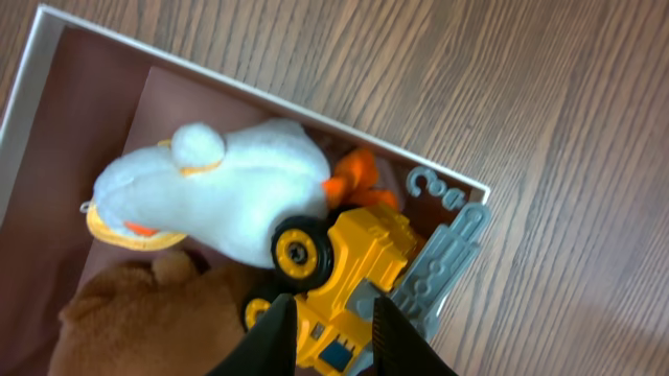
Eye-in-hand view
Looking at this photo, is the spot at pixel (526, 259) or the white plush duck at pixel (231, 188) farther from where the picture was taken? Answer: the spot at pixel (526, 259)
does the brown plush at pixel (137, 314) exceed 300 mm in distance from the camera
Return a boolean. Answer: false
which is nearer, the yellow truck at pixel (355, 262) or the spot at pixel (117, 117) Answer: the yellow truck at pixel (355, 262)
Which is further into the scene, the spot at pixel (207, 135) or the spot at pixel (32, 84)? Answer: the spot at pixel (207, 135)
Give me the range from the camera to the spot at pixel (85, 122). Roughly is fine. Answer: 163 mm
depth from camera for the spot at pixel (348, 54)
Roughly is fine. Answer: 226 mm
